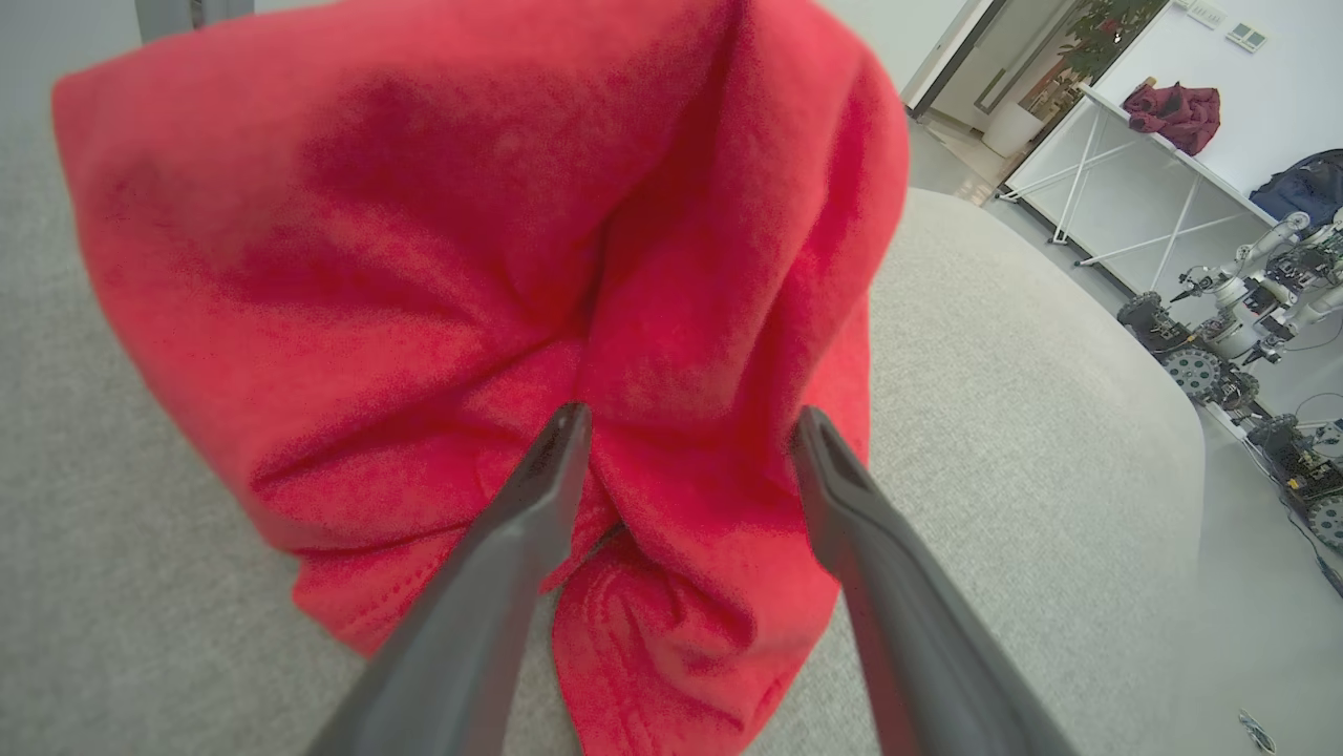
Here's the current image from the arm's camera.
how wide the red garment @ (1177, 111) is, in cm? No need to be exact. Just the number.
28

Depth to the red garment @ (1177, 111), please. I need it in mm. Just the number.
2584

